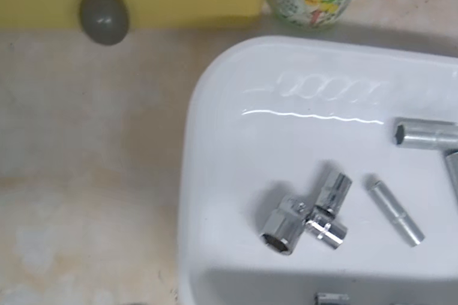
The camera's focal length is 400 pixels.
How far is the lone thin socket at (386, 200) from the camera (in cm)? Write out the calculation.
True size ≈ 5.4 cm
Edge pixels: (368, 177), (419, 243)
Size in pixels = √((419 - 368)² + (243 - 177)²) = 83 px
Distance = focal length × true size / size in pixels = 400 × 5.4 / 83 = 26.0 cm
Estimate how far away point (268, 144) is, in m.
0.27
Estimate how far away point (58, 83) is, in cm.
26.3
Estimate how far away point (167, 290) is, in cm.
25.5
